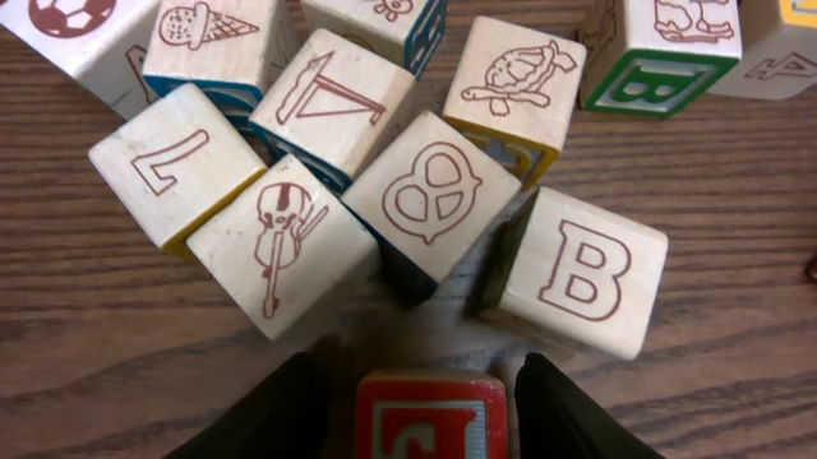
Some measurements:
To pass between the brown engraving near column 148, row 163 and the brown drawing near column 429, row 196 without going around either, which side of the brown engraving should the fingers skim past, right or left?

right

Camera's view: is leftward or rightward the way to push the brown engraving so it ends up touching the brown drawing?

rightward

